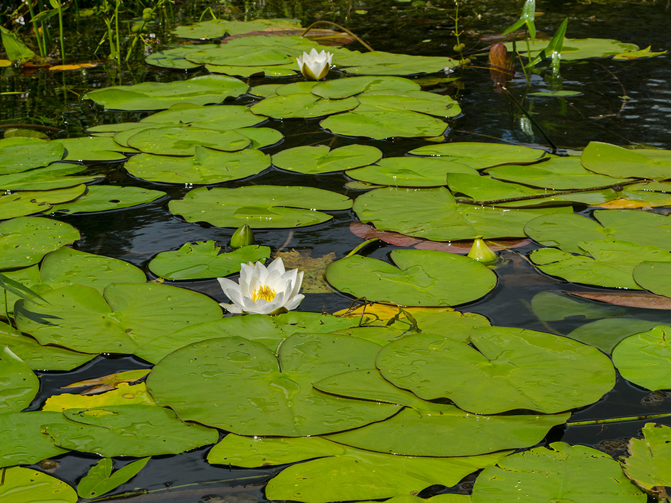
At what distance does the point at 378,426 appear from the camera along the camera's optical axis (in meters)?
1.30

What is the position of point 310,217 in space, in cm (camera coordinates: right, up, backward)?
(-10, 13, -228)

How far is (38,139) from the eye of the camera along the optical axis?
301 cm

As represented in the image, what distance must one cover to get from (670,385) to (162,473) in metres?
1.17

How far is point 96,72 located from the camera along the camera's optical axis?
452 centimetres

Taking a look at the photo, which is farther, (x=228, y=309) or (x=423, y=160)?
(x=423, y=160)

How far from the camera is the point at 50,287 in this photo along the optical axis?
1.83 metres

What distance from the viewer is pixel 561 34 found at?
3542 mm

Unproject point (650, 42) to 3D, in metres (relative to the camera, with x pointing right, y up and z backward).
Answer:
(2.46, 1.63, -4.69)

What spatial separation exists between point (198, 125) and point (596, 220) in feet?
6.70

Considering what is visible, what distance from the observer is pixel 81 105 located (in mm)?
3750

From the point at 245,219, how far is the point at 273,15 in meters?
4.97

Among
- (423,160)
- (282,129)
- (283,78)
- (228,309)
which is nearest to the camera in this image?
(228,309)

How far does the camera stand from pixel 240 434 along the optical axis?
1.29m

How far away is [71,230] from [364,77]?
2.41 metres

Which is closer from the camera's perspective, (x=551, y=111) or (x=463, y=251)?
(x=463, y=251)

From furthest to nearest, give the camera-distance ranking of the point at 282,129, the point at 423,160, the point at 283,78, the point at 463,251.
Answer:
the point at 283,78
the point at 282,129
the point at 423,160
the point at 463,251

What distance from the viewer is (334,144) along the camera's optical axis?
3065mm

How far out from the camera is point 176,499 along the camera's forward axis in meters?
1.18

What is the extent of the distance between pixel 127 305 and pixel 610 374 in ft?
4.30

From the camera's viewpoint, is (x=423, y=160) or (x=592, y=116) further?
(x=592, y=116)

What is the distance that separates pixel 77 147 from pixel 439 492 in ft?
8.35

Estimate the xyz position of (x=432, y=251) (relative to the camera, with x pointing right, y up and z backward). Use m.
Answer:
(0.32, 0.00, -2.01)
